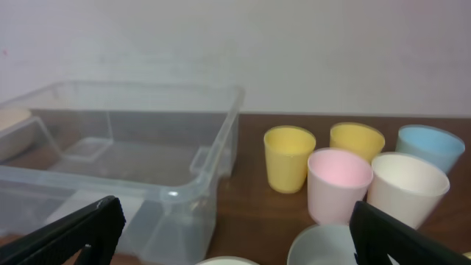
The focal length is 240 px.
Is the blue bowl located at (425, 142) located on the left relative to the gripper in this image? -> No
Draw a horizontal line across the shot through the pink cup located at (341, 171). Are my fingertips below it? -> Yes
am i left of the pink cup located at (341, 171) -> Yes
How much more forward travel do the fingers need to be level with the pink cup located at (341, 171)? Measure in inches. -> 8.2 inches
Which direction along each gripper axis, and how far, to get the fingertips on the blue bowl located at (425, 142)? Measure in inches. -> 11.5 inches to the right, 3.7 inches down, 9.9 inches forward
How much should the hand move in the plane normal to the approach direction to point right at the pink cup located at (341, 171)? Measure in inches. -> 5.9 inches to the right, 4.7 inches down
